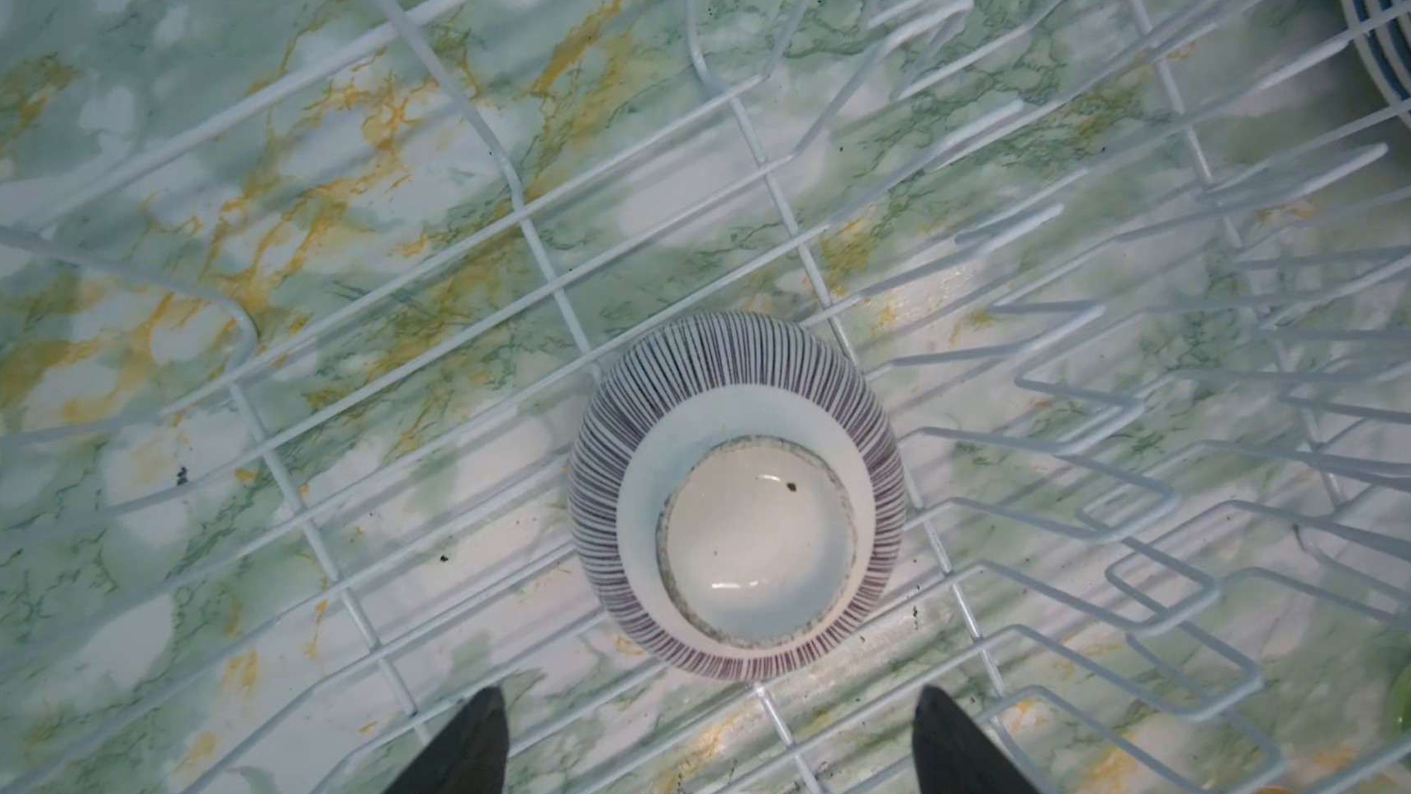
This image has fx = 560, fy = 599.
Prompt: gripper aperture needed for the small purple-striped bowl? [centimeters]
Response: about 9.7 centimetres

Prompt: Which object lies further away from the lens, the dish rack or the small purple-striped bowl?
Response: the dish rack

